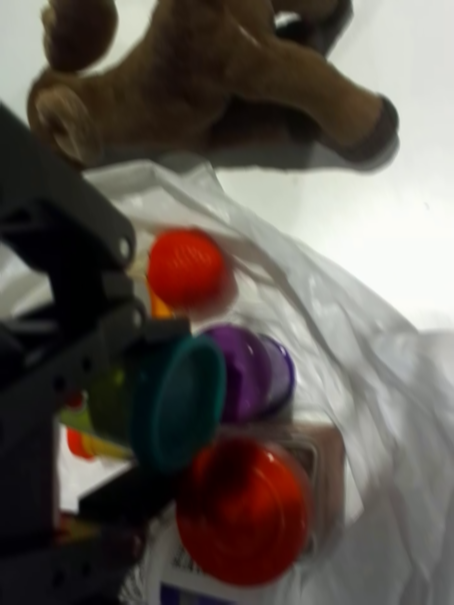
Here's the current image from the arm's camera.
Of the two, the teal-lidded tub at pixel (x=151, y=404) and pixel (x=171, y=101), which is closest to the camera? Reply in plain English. The teal-lidded tub at pixel (x=151, y=404) is the nearer one.
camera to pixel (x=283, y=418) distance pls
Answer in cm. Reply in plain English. Roughly 23.9 centimeters.
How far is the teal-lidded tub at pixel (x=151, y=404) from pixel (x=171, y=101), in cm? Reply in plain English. They're about 16.9 centimeters apart.
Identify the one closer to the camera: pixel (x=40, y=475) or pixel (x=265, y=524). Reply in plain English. Pixel (x=40, y=475) is closer.
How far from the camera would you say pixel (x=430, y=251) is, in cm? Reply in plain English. I'd say 23.8 centimeters.
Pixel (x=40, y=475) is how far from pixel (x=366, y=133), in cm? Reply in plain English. Approximately 21.4 centimeters.
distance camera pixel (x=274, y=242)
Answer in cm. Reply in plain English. Close to 21.0 centimeters.
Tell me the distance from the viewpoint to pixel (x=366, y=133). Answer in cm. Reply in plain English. 23.4 centimeters, roughly.
